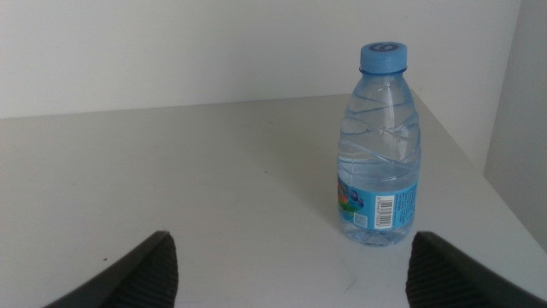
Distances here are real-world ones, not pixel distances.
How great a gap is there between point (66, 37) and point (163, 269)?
0.588 metres

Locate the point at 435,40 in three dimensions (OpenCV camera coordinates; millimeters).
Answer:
(244, -170, 584)

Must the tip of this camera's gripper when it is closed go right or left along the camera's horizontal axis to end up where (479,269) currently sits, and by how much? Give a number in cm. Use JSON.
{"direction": "right", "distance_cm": 4.2}

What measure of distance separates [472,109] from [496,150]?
80 millimetres

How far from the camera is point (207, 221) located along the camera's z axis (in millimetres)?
386

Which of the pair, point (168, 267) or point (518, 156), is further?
point (518, 156)

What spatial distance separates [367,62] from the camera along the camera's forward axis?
0.270 meters

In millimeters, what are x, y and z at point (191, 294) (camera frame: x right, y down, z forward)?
(-65, 113, 310)

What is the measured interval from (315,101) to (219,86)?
158 millimetres

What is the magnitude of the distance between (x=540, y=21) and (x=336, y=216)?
0.397m

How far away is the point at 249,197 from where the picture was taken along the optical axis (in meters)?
0.417

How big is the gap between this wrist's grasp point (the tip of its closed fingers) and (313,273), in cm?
21.6

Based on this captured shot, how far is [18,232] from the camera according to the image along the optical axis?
0.388m

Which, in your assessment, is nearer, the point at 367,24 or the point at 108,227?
the point at 108,227

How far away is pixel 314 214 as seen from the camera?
0.386 metres

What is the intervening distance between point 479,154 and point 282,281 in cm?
53.1

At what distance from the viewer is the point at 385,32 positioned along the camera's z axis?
57.8 cm

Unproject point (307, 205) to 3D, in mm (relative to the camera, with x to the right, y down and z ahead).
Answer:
(35, 54, 399)

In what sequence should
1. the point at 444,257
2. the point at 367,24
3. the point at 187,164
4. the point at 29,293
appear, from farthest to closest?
1. the point at 367,24
2. the point at 187,164
3. the point at 29,293
4. the point at 444,257

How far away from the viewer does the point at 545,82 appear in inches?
20.18

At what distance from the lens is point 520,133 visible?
1.900 ft

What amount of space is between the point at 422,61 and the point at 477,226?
324 mm

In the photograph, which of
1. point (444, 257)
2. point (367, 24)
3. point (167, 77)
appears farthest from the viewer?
point (167, 77)

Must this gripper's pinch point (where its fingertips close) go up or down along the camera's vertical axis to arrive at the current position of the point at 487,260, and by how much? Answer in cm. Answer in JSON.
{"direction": "down", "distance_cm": 5.7}

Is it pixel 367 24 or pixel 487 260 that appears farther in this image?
pixel 367 24

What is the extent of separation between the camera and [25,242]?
0.375 meters

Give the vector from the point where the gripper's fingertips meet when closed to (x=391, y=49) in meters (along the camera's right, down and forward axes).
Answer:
(0.074, -0.103, 0.148)
